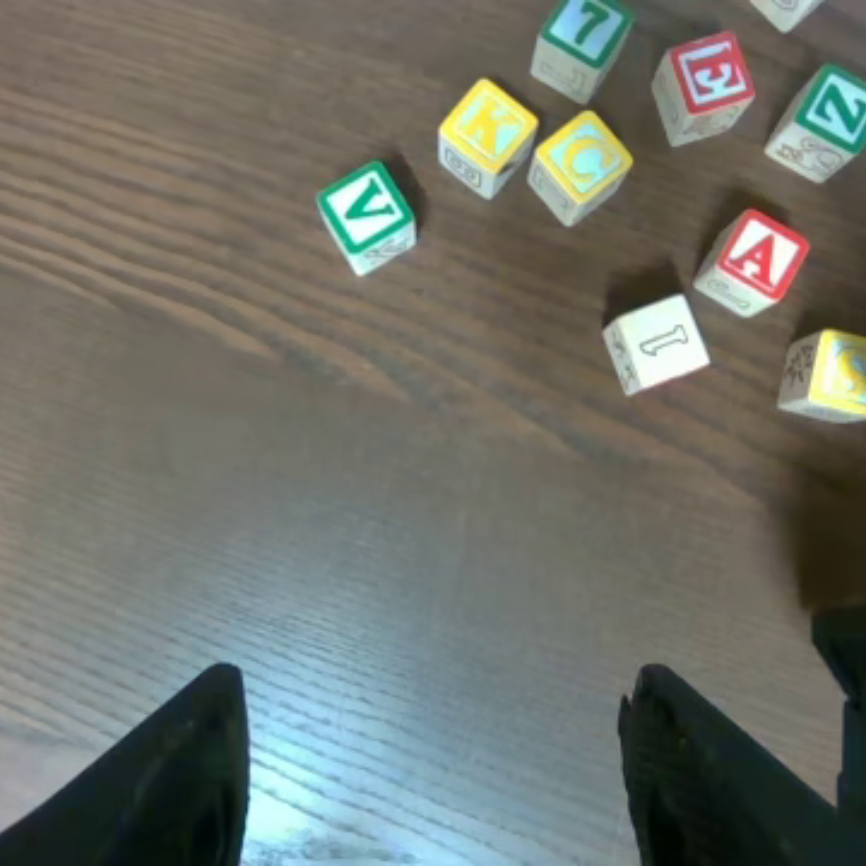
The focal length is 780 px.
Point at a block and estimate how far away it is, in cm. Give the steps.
Position in the image: (758, 258)
Edge pixels: (726, 306), (779, 223)
Apparent span = √((779 - 726)² + (306 - 223)²) = 98 px
Actual span ≈ 3.8 cm
Depth = focal length · actual span / apparent span = 780 · 3.8 / 98 = 30.2 cm
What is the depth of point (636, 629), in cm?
33.1
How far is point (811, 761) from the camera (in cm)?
32.6
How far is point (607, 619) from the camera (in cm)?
33.1
